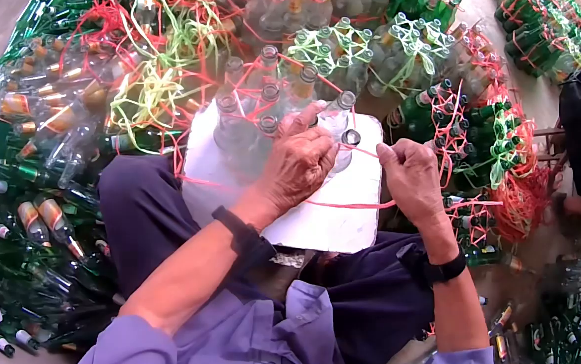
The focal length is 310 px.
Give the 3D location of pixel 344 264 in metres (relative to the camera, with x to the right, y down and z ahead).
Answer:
(0.132, 0.192, 0.702)

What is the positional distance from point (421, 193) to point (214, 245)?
255mm

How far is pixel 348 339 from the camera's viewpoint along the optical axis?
452mm

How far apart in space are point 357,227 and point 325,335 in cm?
28.4

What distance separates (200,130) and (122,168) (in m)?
0.307

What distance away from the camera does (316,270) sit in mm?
799

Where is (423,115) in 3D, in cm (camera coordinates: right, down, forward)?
(38.5, -18.5, 79.9)

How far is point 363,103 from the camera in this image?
1.005 m

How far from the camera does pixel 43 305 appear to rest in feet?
1.974

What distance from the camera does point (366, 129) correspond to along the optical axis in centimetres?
69.2

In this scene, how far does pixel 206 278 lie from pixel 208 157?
36.3 centimetres

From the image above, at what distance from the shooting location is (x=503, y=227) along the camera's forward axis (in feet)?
3.125

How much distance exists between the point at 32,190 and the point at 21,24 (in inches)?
34.83

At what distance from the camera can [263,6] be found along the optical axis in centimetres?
81.3

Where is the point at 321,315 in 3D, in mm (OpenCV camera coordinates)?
(58, 219, 472)

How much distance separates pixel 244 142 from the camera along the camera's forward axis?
1.703 ft

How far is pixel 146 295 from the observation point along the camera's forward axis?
302 mm
